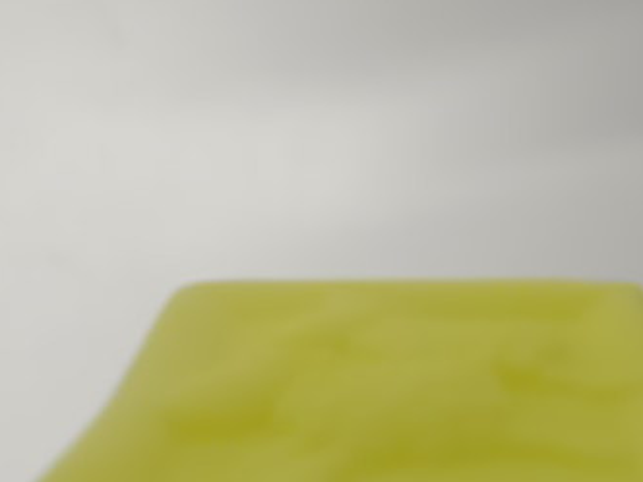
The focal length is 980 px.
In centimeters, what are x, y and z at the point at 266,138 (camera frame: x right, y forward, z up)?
(-1.7, 31.1, 3.2)

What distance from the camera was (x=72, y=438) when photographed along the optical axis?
0.345 metres

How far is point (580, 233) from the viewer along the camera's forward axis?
309 millimetres

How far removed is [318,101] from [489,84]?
53 mm

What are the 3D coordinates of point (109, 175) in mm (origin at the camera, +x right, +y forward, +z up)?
(-67, 319, 21)

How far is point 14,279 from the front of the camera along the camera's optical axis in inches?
13.07

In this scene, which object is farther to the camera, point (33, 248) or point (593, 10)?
point (33, 248)

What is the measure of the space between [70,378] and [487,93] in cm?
16.8

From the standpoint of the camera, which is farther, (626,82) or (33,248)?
(33,248)

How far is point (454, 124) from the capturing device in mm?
304

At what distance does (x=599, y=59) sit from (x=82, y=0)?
0.157 meters

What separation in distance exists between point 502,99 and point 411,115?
29mm

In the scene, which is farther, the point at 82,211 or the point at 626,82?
the point at 82,211

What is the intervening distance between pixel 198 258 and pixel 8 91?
76 mm

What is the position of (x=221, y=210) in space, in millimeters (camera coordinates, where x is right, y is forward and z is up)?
(-32, 319, 10)

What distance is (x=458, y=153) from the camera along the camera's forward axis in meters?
0.306

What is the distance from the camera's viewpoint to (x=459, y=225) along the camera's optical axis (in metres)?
0.312

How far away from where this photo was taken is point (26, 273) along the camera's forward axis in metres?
0.331

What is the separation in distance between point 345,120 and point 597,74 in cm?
7.9

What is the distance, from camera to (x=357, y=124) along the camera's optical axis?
1.007 ft

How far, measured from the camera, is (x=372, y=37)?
0.982ft
